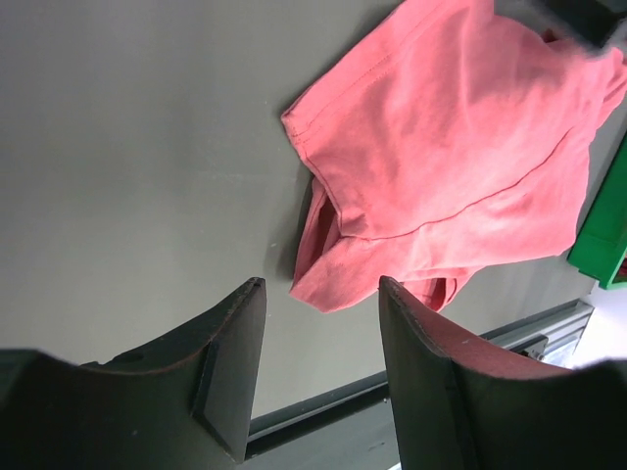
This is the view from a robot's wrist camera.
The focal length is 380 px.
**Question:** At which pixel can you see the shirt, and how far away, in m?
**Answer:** (460, 158), 0.243 meters

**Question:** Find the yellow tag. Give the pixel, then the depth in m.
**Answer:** I don't see a yellow tag.

